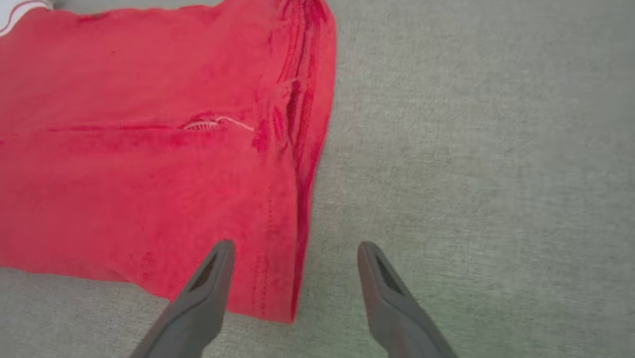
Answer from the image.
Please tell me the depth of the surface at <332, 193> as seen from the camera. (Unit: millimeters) Around 172 mm.
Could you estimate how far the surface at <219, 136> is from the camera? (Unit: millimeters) Around 183 mm.
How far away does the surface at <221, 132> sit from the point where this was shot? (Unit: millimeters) Roughly 184 mm from the viewpoint.
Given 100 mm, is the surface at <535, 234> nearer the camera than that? no
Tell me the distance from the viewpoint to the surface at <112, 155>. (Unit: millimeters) 184 mm from the camera.
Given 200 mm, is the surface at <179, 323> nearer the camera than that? yes
